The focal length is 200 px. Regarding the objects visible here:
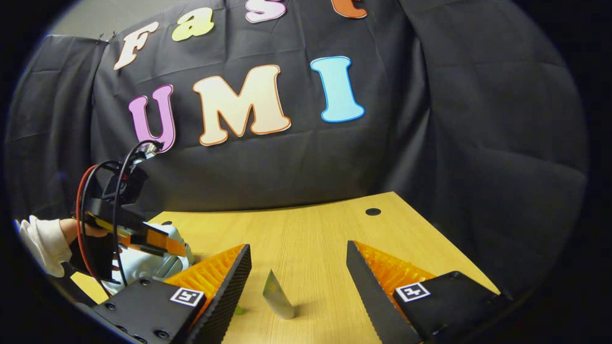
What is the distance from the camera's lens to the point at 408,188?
786mm

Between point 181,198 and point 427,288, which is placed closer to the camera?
point 427,288

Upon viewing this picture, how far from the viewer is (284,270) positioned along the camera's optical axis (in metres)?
0.419

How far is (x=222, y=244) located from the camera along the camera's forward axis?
1.742 ft

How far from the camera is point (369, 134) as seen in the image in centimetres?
70.3

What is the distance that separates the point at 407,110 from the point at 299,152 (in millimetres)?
494

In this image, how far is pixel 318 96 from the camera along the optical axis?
2.183 ft

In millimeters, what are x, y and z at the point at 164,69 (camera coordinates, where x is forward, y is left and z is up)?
(578, 621, 504)

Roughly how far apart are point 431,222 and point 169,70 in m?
1.485

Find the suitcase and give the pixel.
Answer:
[149, 261]

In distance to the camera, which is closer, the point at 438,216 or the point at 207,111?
the point at 207,111

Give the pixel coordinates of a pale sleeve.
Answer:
[49, 237]

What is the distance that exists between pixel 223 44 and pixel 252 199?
73.9 cm

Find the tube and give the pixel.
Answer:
(278,295)

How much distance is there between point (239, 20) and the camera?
568 mm

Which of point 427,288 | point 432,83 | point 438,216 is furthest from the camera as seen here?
point 438,216

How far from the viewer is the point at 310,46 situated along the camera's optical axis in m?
0.620

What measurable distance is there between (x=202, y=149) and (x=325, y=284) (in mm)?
657

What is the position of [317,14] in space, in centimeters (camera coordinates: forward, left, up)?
(58.0, -5.8, 76.0)

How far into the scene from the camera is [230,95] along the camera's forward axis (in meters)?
0.640
